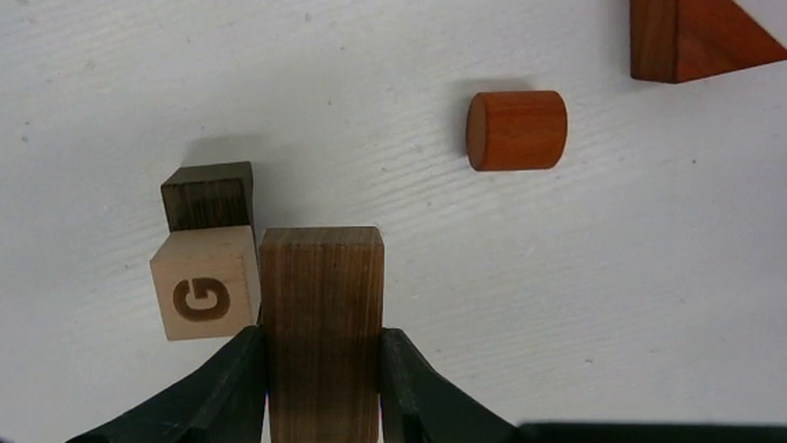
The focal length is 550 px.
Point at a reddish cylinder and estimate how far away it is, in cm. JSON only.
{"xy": [516, 129], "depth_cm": 19.3}
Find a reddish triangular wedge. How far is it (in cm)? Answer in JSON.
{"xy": [689, 24], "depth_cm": 18.1}
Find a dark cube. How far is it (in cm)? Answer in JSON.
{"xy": [210, 196], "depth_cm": 19.4}
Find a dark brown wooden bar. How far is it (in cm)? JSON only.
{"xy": [323, 285], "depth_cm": 13.3}
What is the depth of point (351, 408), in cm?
14.6
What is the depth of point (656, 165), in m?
0.23
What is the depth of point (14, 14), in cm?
19.4
